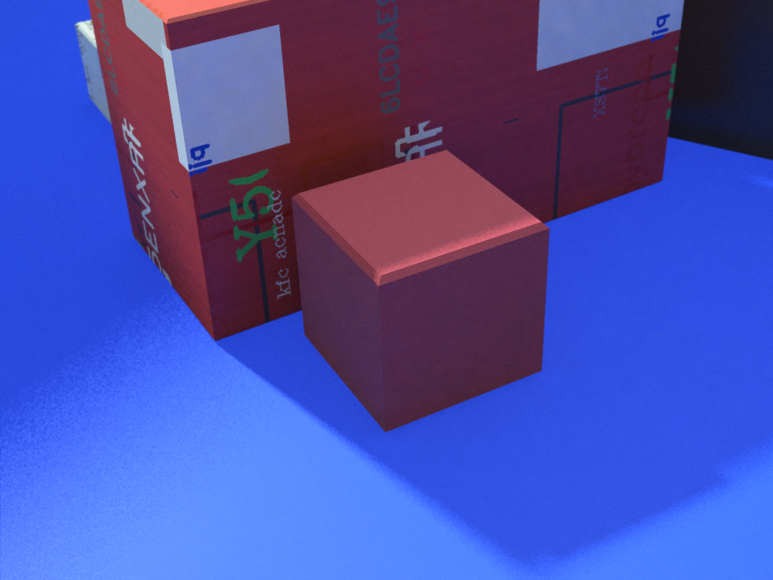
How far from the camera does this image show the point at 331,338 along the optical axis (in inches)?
11.26

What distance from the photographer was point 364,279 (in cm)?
25.4

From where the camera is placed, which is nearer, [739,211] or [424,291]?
[424,291]

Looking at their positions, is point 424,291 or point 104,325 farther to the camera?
point 104,325

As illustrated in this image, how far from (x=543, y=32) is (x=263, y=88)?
0.085 metres

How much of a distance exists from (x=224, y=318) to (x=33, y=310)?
0.060 m

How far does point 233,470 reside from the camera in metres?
0.265

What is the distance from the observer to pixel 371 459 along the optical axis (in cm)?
26.6

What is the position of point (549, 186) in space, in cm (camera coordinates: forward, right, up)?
(34.3, 5.0, 3.2)

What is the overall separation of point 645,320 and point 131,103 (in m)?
0.151

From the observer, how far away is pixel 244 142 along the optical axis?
0.919ft

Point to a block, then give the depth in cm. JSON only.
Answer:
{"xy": [421, 285], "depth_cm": 25.4}

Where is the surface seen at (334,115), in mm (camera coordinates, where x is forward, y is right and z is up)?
(290, -13, 45)

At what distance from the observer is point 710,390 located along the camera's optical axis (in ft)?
0.927

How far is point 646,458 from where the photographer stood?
0.263 metres

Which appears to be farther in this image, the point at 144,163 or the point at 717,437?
the point at 144,163

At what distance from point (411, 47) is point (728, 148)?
0.478 feet

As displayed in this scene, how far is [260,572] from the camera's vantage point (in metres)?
0.239
